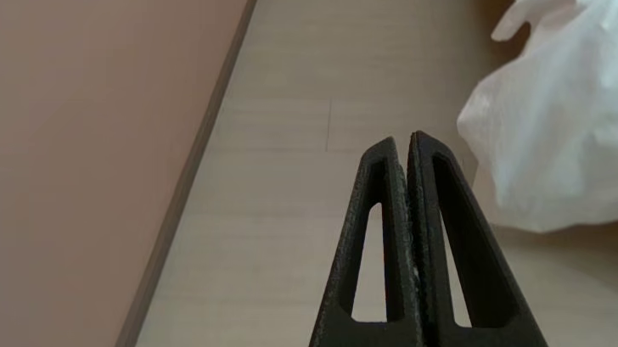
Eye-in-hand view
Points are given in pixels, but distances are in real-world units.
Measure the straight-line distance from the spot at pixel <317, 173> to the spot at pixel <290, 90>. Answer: 327 mm
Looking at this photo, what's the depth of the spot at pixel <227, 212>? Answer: 1087 mm
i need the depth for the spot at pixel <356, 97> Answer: 1374 mm
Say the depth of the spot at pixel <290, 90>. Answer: 1403 mm
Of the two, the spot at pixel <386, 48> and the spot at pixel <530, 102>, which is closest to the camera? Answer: the spot at pixel <530, 102>
